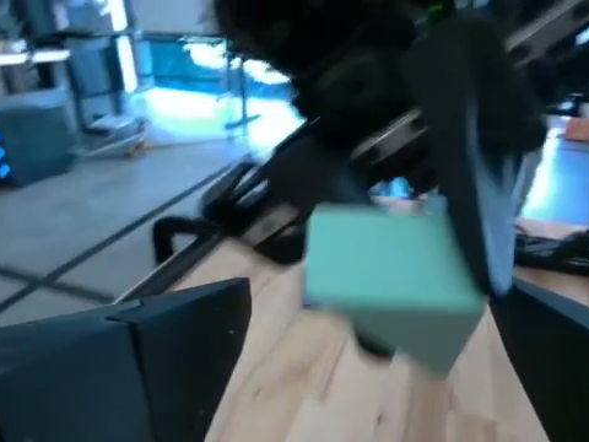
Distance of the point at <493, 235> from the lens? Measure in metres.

0.10

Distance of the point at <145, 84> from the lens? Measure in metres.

4.72

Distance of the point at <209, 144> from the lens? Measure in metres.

4.33

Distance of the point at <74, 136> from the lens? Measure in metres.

3.77

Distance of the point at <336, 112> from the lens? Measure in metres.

0.16

